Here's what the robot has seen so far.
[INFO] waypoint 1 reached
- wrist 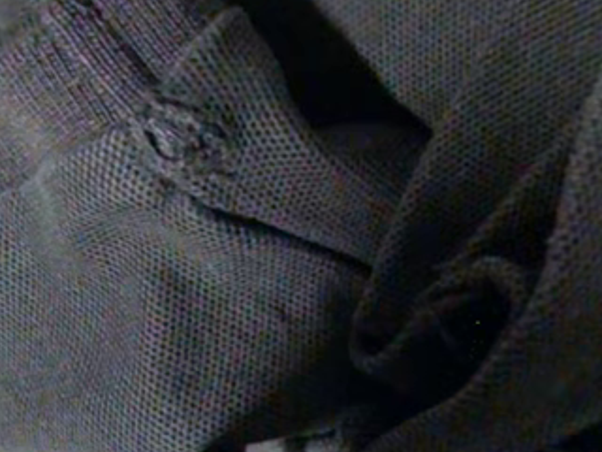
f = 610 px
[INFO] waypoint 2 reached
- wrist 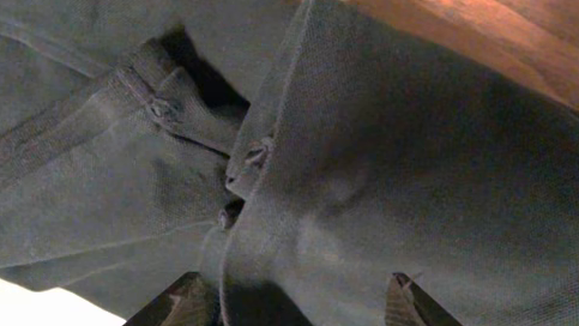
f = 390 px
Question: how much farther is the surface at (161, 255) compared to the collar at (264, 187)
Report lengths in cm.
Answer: Approx. 4.6cm

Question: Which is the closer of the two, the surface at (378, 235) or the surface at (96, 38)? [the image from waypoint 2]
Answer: The surface at (378, 235)

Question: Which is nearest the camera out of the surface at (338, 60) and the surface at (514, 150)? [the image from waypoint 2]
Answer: The surface at (338, 60)

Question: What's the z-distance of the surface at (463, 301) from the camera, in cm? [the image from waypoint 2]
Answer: Approx. 16.4cm

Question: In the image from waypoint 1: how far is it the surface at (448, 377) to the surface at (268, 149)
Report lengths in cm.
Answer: Approx. 3.8cm

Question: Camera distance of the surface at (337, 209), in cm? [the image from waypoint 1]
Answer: Approx. 8.0cm

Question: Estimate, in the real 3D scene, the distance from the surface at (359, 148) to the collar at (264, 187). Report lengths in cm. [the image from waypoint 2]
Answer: Approx. 3.9cm

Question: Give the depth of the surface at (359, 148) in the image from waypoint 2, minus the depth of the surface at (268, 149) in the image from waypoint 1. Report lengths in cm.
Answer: 7.1cm

